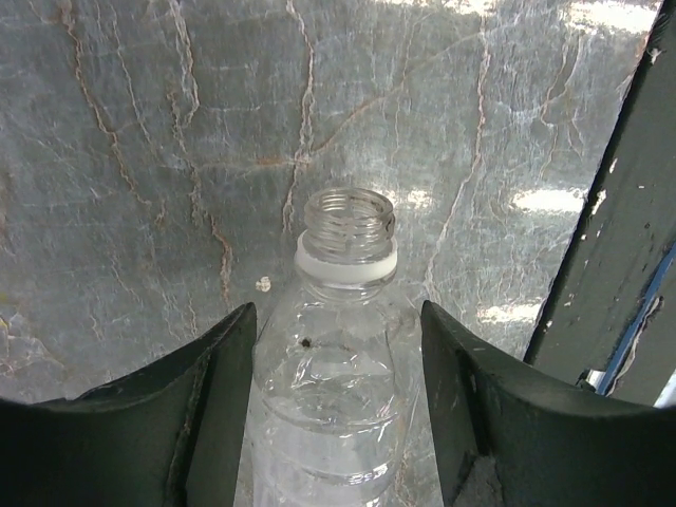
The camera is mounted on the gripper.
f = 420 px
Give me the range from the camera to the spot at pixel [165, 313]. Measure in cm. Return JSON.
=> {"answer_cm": 17.4}
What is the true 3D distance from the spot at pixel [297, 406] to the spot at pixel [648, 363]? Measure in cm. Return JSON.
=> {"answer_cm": 24.6}
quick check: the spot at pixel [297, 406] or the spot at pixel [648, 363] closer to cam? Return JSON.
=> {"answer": "spot at pixel [297, 406]"}
